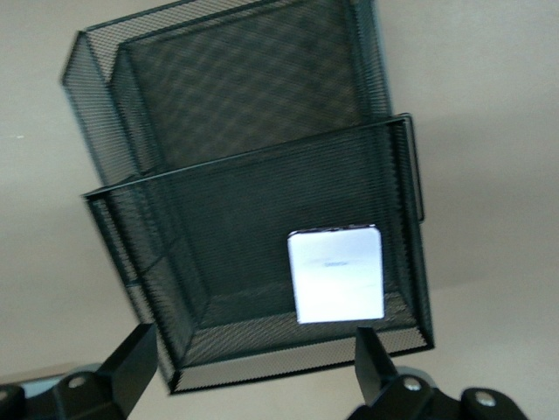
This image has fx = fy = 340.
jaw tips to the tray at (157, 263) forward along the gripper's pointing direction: 18.0 centimetres.
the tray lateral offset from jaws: 11.4 centimetres to the left.
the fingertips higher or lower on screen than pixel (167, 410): Higher.
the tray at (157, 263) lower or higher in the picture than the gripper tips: Higher.
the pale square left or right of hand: Right.
